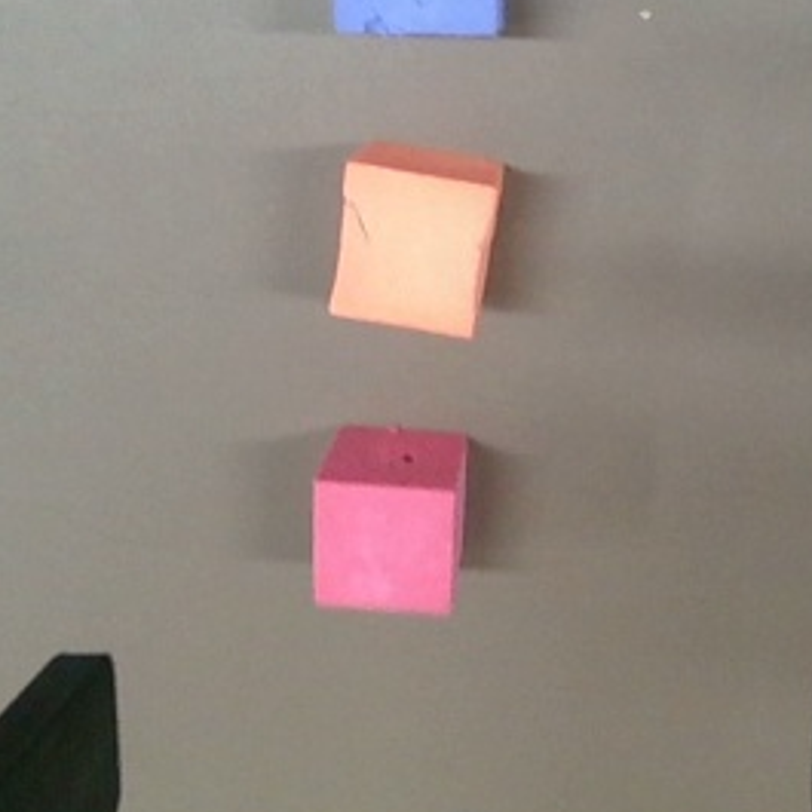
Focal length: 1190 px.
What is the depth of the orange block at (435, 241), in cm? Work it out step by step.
Physical size ≈ 6.0 cm
Endpoints: (342, 225), (490, 251)
Size in pixels = sqrt((490 - 342)^2 + (251 - 225)^2) = 150 px
Distance from the camera = focal length * physical size / size in pixels = 1190 * 6.0 / 150 = 47.6 cm
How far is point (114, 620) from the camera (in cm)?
58.6
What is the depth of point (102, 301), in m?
0.542
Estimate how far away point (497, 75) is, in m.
0.511
